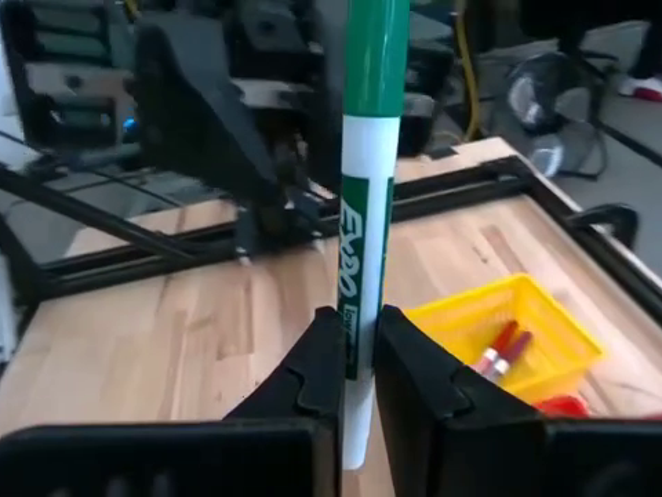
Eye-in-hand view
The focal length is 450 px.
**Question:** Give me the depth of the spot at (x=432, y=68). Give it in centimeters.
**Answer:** 20.7cm from the camera.

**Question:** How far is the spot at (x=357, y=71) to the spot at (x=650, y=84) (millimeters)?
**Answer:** The distance is about 3344mm.

